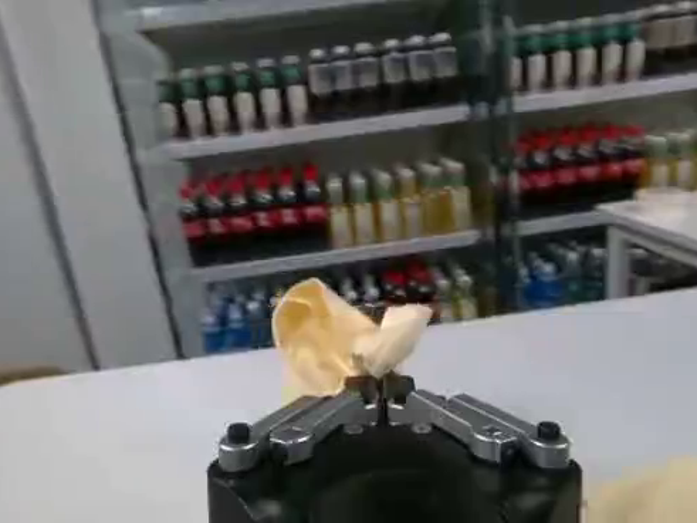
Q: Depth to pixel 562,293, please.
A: Roughly 1.46m
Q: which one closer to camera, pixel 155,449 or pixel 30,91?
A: Pixel 155,449
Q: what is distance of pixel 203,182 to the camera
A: Roughly 1.44m
